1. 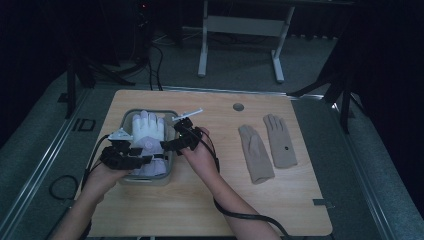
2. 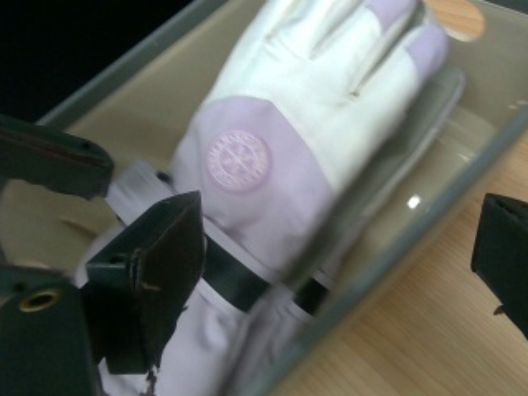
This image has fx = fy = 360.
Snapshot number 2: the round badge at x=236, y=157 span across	3 cm
